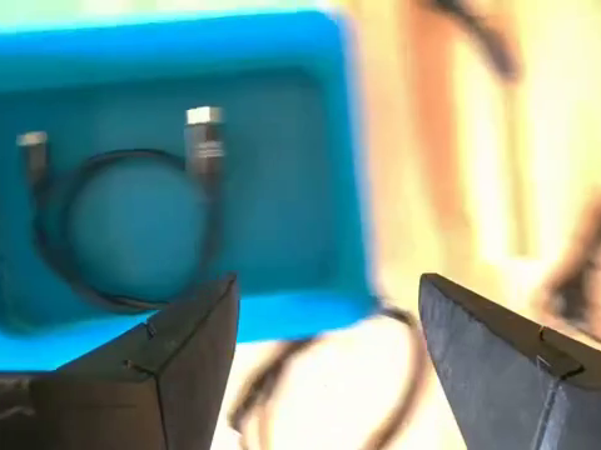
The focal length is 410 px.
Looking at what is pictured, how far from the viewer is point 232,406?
307mm

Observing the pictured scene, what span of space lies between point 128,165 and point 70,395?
27.4 centimetres

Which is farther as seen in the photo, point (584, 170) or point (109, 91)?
point (584, 170)

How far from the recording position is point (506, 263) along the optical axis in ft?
1.064

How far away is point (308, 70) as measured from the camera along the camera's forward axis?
11.57 inches

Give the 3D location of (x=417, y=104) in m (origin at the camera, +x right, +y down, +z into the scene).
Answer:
(0.089, -0.092, 0.308)

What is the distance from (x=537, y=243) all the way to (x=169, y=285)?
290 millimetres

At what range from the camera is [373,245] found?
311 mm

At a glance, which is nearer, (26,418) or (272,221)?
(26,418)

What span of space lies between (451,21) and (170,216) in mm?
255

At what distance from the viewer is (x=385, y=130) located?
1.006ft

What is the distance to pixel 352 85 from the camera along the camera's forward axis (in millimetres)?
233

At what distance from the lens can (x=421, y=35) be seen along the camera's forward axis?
0.305 metres

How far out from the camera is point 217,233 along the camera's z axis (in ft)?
0.973

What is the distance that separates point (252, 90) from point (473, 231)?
202mm

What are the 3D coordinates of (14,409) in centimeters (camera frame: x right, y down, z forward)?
(-2.5, 1.6, 3.4)

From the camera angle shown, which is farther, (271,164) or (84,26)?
(271,164)

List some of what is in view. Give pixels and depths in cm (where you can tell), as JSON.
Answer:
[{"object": "black USB cable", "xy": [122, 214]}, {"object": "blue bin", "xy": [147, 36], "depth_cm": 23.1}]
